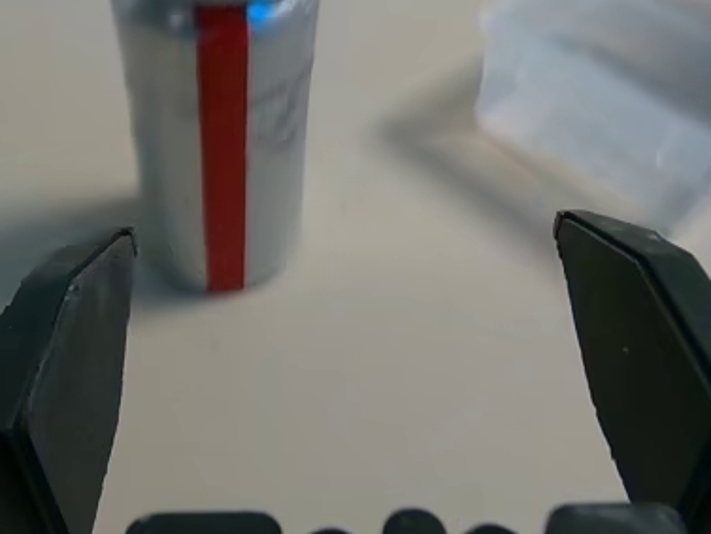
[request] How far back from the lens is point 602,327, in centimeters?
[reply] 11.0 cm
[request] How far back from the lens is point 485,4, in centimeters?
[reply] 36.6 cm
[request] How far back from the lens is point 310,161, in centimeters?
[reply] 27.4 cm
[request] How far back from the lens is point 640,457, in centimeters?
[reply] 9.8 cm
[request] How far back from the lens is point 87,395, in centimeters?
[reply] 9.7 cm
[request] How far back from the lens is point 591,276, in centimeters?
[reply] 11.3 cm
